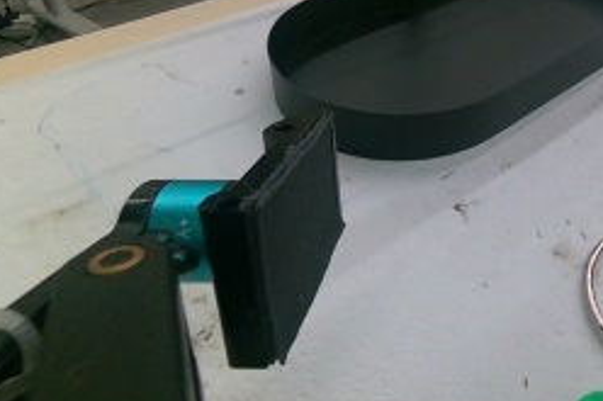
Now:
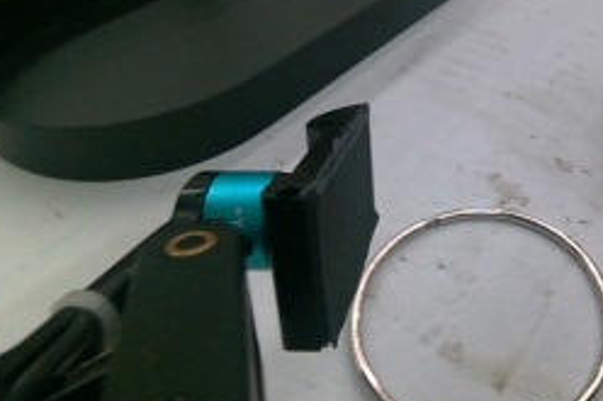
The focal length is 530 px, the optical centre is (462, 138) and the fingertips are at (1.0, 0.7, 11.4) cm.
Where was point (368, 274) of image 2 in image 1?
[594, 258]
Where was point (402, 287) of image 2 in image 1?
out of view
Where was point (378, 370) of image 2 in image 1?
out of view
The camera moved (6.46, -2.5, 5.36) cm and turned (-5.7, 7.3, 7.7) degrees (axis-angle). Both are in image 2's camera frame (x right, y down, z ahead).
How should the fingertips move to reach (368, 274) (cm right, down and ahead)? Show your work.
Match in image 1: (594, 258)
Lens distortion: small
Corrected for the turn = (594, 258) rotated by (5.7, -7.3, -7.7) degrees = (533, 188)
Parallax in x = 533 - 368 = 165 px
Pixels from centre = 533 - 462 = 71 px
Depth = (focal length * move right - pixels from centre * move ahead) / parallax = (530 * 6.46 - 71 * 5.36) / 165 = (3423.8 - 380.56) / 165 = 3043.24 / 165 = 18.4 cm
Right of the camera = (x - centre x) * depth / focal length = (368 - 462) * 18.4 / 530 = -3.3 cm
Down from the camera = (y - centre y) * depth / focal length = (274 - 138) * 18.4 / 530 = 4.7 cm
Offset = (right, down, depth) - fingertips = (-3.3, 4.7, 18.4) - (1.0, 0.7, 11.4) = (-4.3, 4.0, 7.0) cm
Is that point where the fingertips would close? no
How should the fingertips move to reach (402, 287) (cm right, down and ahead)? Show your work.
Match in image 1: out of view, so can't triangulate
Depth ≈ 18.5 cm
Right of the camera = (x - centre x) * depth / focal length = (402 - 462) * 18.5 / 530 = -2.1 cm
Down from the camera = (y - centre y) * depth / focal length = (287 - 138) * 18.5 / 530 = 5.2 cm
Offset = (right, down, depth) - fingertips = (-2.1, 5.2, 18.5) - (1.0, 0.7, 11.4) = (-3.1, 4.5, 7.1) cm
Is that point where the fingertips would close? no
